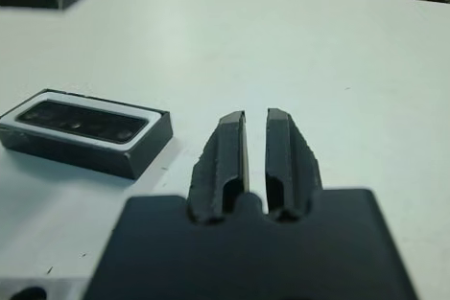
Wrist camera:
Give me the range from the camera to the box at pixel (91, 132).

7.1 inches

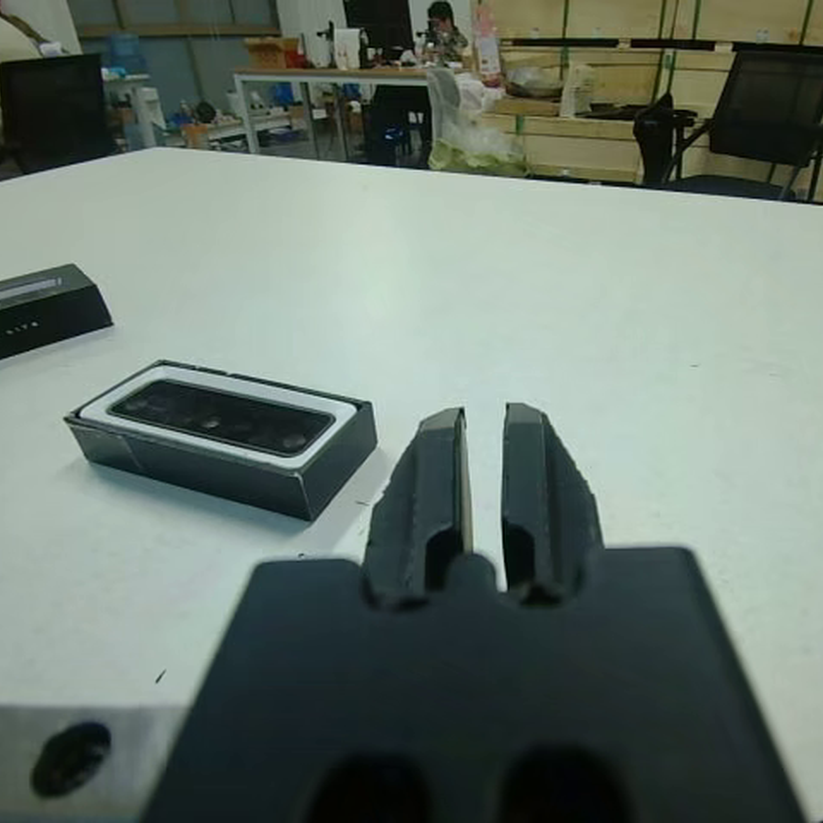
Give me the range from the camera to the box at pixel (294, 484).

6.7 inches

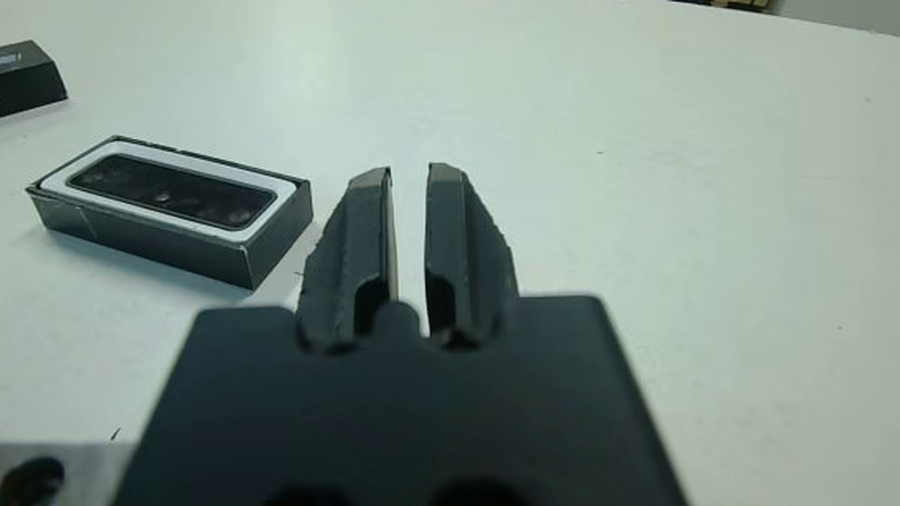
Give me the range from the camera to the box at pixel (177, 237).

7.0 inches

